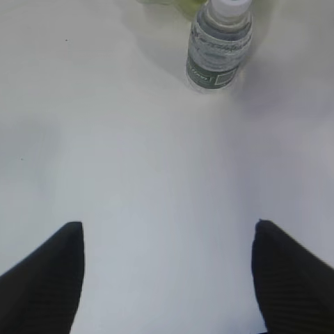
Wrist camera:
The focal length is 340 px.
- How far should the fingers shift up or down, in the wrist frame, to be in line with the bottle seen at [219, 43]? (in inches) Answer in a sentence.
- The bottle seen at [219, 43] is 2.2 inches up.
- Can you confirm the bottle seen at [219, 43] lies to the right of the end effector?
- yep
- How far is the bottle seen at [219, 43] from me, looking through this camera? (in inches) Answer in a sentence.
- The depth is 12.1 inches.
